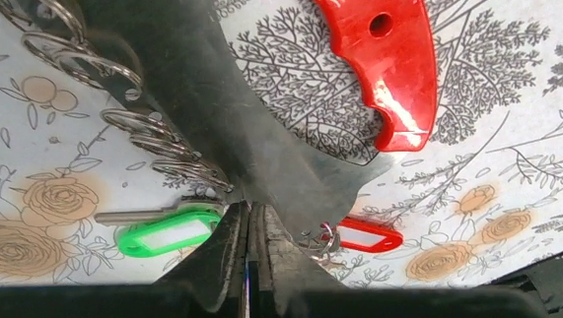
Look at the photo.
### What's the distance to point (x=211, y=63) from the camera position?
12.9 centimeters

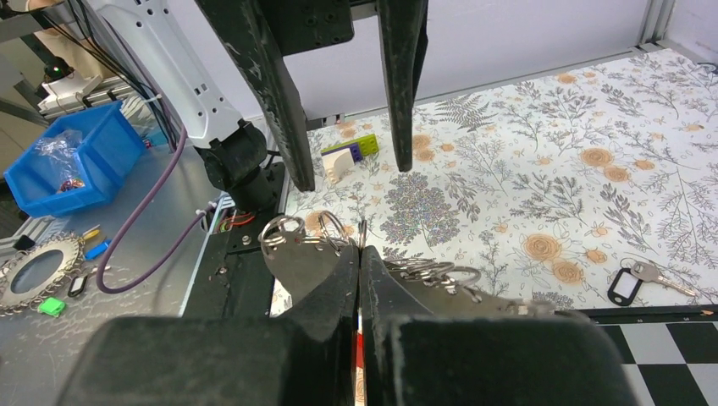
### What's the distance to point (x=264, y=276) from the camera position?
49.3 centimeters

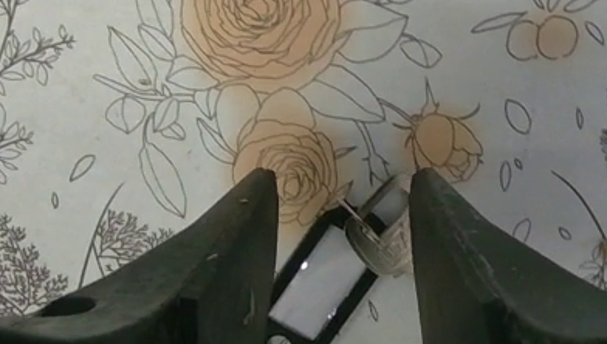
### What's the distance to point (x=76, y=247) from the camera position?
17.7 centimeters

